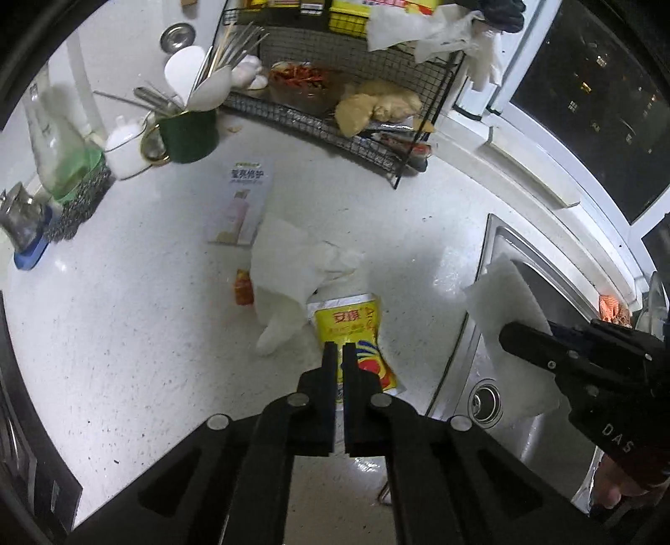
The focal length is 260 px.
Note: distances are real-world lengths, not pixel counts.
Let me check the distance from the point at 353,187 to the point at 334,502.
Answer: Best guess: 0.329 metres.
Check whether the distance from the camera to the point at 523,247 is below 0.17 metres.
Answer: Nope
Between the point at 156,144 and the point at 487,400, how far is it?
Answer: approx 0.505 metres
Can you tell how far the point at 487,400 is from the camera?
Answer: About 0.212 metres.
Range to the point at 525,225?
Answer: Depth: 0.340 metres.
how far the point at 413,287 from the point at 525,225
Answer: Just about 0.273 metres.
